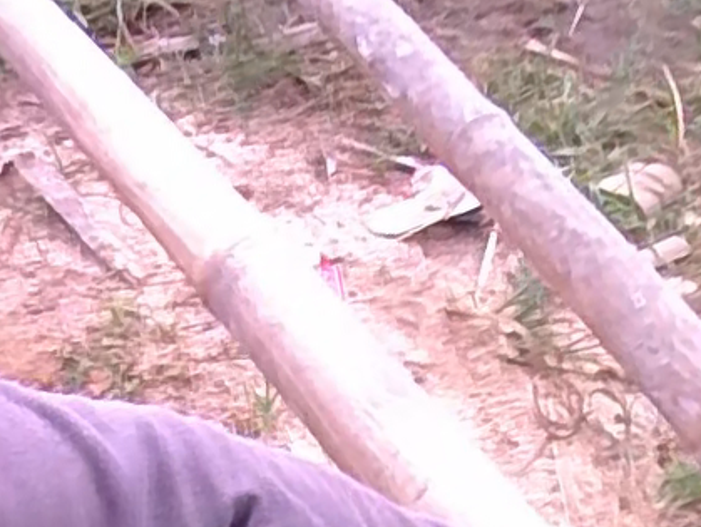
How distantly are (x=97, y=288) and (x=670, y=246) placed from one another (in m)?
0.655

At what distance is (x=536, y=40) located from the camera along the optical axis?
1393 mm

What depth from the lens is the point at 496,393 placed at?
0.925 m

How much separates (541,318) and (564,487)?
0.672ft

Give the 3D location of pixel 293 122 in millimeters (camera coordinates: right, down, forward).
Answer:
(-75, -174, 1212)

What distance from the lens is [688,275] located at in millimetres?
1119

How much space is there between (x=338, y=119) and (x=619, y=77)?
39.4cm

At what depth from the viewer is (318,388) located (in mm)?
615

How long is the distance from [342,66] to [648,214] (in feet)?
1.420

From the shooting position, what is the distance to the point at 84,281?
2.982ft

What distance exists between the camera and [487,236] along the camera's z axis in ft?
3.690

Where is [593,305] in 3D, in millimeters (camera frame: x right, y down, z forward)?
(204, 39, 848)

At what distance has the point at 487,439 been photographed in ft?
2.881

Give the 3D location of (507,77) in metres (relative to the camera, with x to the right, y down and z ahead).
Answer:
(0.203, -0.243, 1.338)

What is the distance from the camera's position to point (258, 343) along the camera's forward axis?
0.647m

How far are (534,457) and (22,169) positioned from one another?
0.609m

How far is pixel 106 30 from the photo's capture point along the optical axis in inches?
50.59

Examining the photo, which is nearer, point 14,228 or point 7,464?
point 7,464

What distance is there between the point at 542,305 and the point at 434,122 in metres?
0.217
